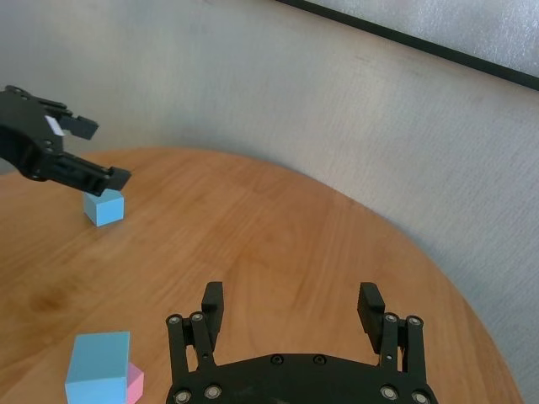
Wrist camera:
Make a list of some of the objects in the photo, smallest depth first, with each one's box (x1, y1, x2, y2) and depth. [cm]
1. blue cube: [65, 332, 130, 404], 17.9 cm
2. pink cube: [127, 363, 144, 404], 21.2 cm
3. blue cube: [84, 189, 125, 226], 35.1 cm

